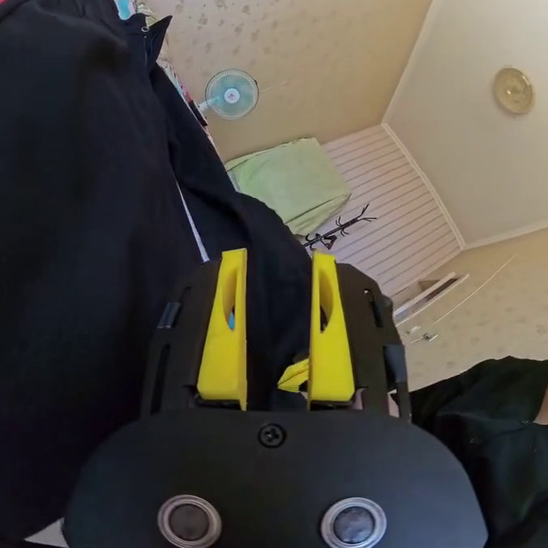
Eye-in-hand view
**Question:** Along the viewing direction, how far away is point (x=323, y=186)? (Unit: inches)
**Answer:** I'd estimate 95.1 inches.

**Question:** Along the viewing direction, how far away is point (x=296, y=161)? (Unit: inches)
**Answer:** I'd estimate 96.1 inches.

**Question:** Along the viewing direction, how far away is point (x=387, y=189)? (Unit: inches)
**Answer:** I'd estimate 103.1 inches.

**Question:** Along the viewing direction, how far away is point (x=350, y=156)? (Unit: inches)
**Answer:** I'd estimate 106.3 inches.

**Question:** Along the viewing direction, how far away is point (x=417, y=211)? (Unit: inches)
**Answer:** I'd estimate 100.7 inches.

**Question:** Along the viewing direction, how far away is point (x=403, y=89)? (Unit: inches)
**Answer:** I'd estimate 78.0 inches.

